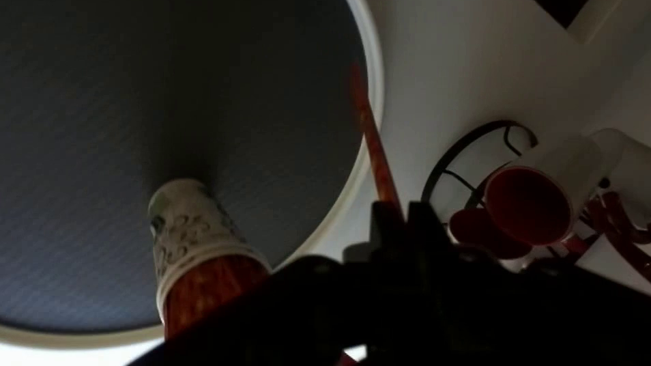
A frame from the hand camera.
What is the depth value of the surface at (x=484, y=38)?
=> Estimated at 54.8 cm.
Determine whether the surface at (x=254, y=261) is positioned at a distance of less than 10 cm from the camera.
=> No.
Tell me: the surface at (x=4, y=5) or the surface at (x=619, y=227), which is nearer the camera?
=> The surface at (x=4, y=5) is nearer.
Which sits further from the lens, the surface at (x=217, y=122) or the surface at (x=648, y=113)?
=> Looks like the surface at (x=648, y=113).
